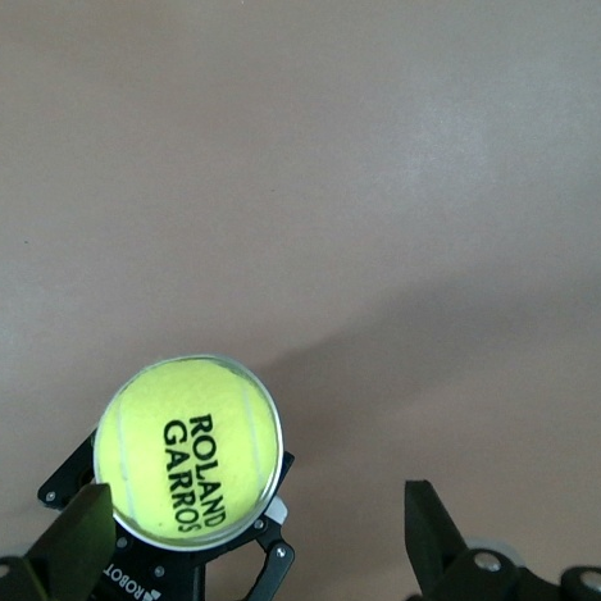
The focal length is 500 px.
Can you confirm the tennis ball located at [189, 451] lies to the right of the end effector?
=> nope
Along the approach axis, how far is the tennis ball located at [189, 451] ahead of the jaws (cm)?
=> Approx. 2.8 cm.
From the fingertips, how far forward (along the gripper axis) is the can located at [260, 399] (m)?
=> 0.043 m from the fingertips.
